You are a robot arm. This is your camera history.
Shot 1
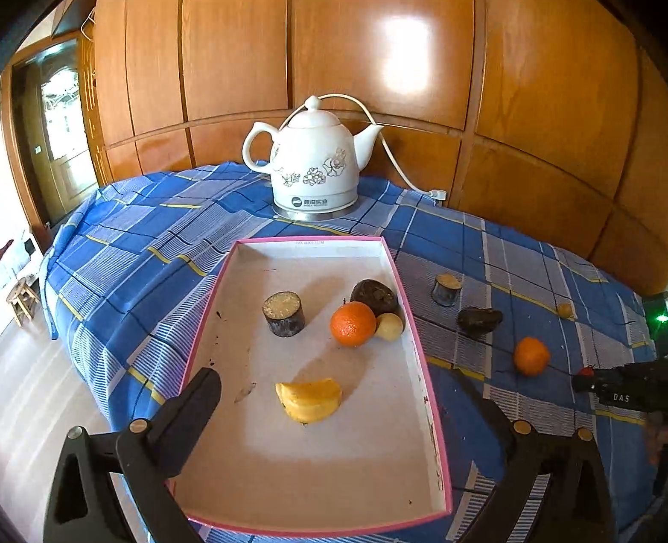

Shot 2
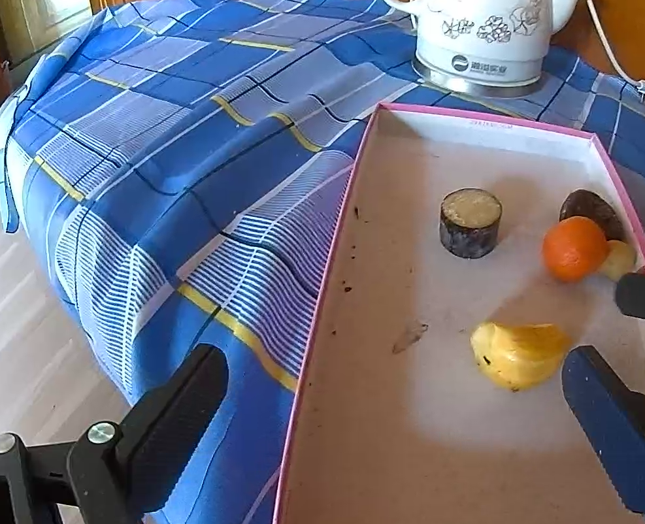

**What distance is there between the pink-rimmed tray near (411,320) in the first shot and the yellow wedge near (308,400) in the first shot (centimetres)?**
11.3

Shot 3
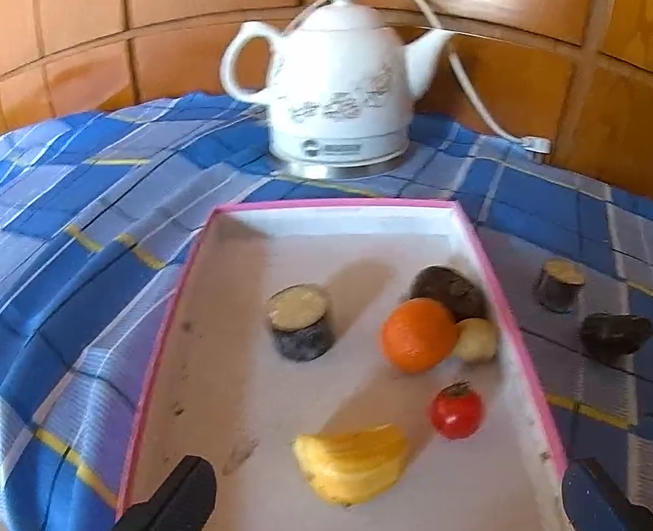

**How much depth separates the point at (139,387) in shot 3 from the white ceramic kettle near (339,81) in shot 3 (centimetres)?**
14.6

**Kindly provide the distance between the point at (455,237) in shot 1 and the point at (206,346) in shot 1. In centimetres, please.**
39.2

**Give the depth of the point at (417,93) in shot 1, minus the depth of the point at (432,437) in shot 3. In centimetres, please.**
21.8

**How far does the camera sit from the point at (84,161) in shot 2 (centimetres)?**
34.3

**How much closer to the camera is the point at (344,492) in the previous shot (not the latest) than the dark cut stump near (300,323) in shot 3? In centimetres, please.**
6.1

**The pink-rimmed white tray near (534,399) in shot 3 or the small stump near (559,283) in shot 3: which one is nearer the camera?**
pink-rimmed white tray

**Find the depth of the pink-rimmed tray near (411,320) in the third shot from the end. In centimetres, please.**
22.2

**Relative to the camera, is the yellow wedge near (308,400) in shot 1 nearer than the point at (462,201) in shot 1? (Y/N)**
Y

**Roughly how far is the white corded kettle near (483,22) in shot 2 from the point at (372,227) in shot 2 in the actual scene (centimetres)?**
24.2

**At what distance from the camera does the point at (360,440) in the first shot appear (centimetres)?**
16.5

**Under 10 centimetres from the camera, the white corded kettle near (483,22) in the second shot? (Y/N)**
N

